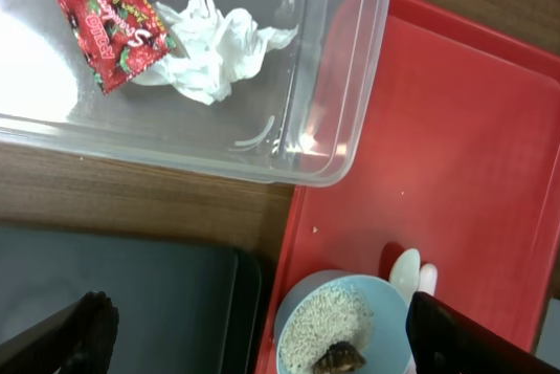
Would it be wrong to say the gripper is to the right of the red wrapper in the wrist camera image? no
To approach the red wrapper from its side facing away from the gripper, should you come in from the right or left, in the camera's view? left
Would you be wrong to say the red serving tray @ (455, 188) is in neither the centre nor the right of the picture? yes
